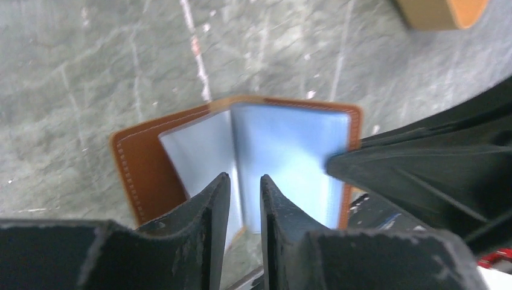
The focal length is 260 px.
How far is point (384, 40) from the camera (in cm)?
24.0
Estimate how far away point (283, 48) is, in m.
0.181
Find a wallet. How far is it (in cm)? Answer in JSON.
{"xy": [247, 136], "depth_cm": 16.7}
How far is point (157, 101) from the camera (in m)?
0.144
